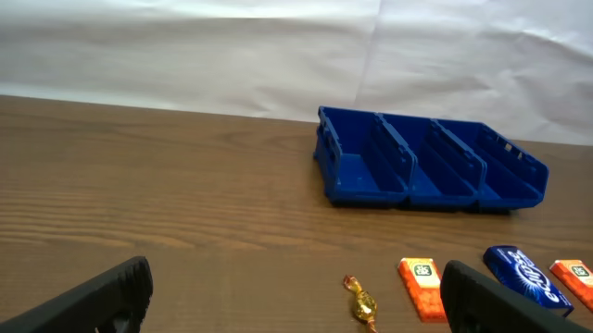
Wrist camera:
If an object sitting exactly at the photo's centre swapped places with the orange box at 419,272, which way would the orange box at 419,272 move, right or left?
a. left b. right
a.
Seen through the front of a slide of this image, which side holds the orange box at 419,272, left or right?
a. right b. left
a.
